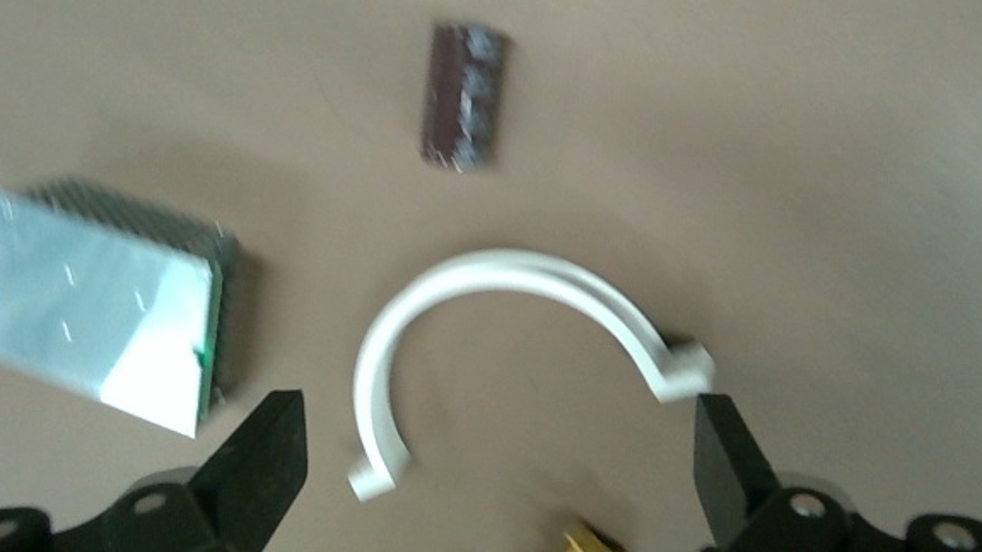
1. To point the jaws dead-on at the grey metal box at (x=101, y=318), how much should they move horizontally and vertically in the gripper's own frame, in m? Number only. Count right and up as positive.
(-0.217, -0.025)
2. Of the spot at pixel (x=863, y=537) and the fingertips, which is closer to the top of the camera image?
the fingertips
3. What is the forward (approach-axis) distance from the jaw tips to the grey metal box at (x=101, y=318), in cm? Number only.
17.2
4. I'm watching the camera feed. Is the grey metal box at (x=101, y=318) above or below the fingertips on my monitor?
above
